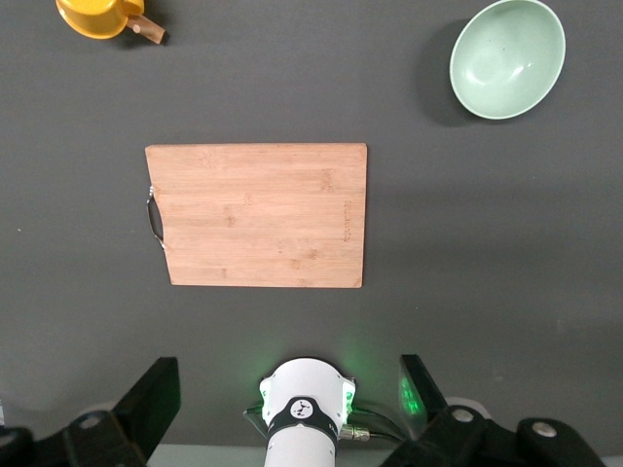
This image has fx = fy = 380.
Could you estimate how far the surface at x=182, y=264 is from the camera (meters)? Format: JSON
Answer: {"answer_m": 0.643}
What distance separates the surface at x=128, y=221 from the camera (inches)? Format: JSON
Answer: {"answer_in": 24.5}
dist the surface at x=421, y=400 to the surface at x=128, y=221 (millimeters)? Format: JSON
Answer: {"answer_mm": 615}
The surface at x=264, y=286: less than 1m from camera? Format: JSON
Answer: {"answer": true}
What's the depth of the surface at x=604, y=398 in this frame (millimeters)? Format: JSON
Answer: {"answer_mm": 715}
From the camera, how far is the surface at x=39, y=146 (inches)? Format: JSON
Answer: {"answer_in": 22.9}
